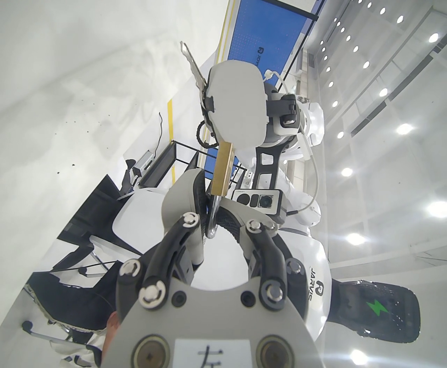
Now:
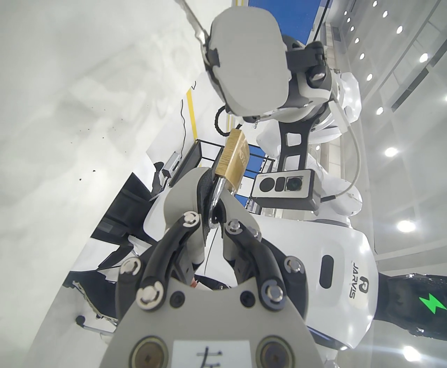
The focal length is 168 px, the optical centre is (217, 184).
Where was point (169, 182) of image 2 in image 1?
[139, 181]
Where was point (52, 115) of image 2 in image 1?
[42, 104]
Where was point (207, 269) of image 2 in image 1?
hidden
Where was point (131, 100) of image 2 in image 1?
[121, 98]
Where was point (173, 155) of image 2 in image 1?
[146, 153]
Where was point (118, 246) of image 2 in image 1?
[77, 246]
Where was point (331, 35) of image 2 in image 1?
[307, 61]
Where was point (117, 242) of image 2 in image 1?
[77, 242]
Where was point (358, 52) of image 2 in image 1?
[328, 80]
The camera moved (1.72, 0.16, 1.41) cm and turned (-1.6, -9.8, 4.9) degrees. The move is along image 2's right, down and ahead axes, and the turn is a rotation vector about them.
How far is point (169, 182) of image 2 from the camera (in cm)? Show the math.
Same point in image 1: (139, 181)
Lens distortion: small
With the camera's turn undone = (139, 181) rotated by (1.6, 9.8, -4.9) degrees = (171, 182)
Disparity in x = 171 - 169 = 2 px, too small to triangulate
Depth by eye ≈ 201.5 cm
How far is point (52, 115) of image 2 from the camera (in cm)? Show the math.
Same point in image 1: (42, 104)
Lens distortion: too large to triangulate
Depth by eye ≈ 14.5 cm
